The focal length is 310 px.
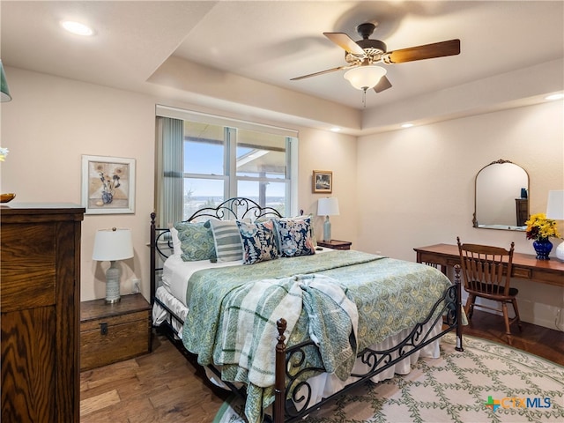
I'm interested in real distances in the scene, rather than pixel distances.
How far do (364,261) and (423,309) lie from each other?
2.27 feet

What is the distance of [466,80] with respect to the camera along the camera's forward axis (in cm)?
361

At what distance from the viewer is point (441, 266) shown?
382 centimetres

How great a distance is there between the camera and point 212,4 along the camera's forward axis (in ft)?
5.55

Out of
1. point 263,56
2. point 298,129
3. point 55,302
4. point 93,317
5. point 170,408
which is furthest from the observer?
point 298,129

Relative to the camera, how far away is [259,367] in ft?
5.22

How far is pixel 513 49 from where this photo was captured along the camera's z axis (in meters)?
2.87

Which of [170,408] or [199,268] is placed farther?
[199,268]

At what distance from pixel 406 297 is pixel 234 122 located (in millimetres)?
2848

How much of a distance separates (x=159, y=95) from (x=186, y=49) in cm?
60

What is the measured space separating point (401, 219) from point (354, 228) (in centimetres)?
86

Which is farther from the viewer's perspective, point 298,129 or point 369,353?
point 298,129

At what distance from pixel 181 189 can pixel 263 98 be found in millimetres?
1464

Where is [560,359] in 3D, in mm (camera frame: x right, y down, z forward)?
(2420, 1288, 2686)

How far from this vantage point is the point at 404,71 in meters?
3.39

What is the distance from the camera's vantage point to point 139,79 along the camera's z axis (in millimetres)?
2822

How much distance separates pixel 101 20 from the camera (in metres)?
1.84

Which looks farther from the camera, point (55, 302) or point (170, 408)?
point (170, 408)

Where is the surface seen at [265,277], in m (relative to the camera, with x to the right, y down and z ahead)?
(-0.13, 0.51, 2.40)

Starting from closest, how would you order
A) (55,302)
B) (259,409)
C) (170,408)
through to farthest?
1. (55,302)
2. (259,409)
3. (170,408)

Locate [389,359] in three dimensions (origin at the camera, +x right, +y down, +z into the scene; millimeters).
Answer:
(785, 1089, 2270)

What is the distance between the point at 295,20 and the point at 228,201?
2.20 m

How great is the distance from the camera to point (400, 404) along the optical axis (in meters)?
2.07
